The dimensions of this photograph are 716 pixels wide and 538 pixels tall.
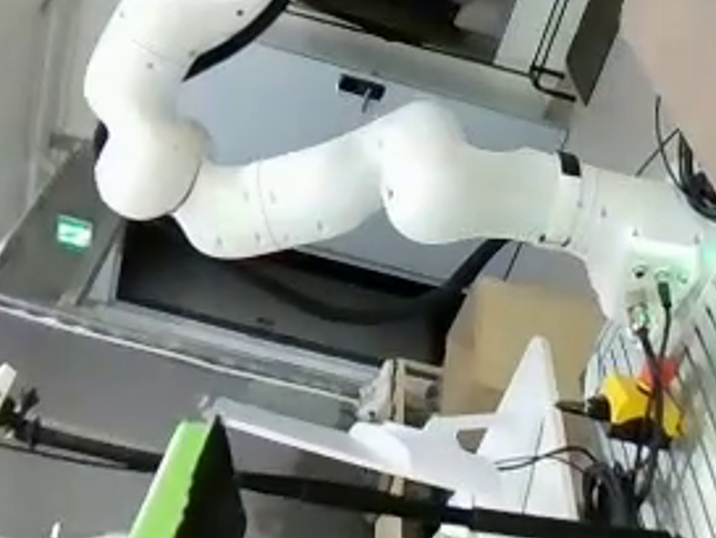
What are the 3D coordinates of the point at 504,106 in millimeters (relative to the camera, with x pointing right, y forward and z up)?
(720, 4612, 800)

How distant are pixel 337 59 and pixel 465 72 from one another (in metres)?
0.63

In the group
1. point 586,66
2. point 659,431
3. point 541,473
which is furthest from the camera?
point 586,66

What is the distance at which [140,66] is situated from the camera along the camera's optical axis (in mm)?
1040

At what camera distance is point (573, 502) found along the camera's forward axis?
1188mm

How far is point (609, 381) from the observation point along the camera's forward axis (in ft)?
3.53

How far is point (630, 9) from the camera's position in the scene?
3.710ft

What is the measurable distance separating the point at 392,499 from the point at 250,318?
351.1cm

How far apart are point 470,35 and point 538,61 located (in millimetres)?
370

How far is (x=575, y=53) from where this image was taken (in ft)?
14.96

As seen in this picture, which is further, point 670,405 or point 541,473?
point 541,473

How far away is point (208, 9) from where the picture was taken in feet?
3.48

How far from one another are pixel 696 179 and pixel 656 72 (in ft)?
0.49

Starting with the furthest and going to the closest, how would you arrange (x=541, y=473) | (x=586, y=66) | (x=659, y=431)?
1. (x=586, y=66)
2. (x=541, y=473)
3. (x=659, y=431)

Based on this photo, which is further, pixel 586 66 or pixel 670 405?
pixel 586 66

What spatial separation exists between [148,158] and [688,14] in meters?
0.61

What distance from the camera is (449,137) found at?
41.39 inches

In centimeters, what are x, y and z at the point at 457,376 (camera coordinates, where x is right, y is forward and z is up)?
(33.7, 324.8, -37.1)

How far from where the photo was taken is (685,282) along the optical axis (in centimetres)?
106.7

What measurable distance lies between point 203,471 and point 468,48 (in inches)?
185.92

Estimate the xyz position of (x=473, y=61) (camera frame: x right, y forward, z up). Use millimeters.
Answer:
(562, 4597, 1020)

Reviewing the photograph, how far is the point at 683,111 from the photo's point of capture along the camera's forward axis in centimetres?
89.1

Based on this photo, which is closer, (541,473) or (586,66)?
(541,473)
